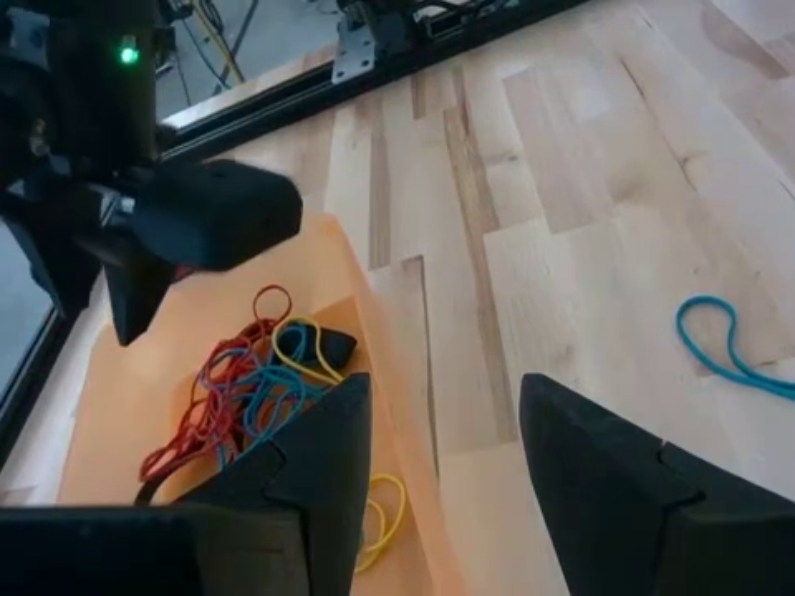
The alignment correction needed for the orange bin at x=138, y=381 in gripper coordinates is 20.3 cm left and 13.3 cm down.
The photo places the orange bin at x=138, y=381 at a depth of 39.2 cm.
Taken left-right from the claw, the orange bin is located 20.3 cm left.
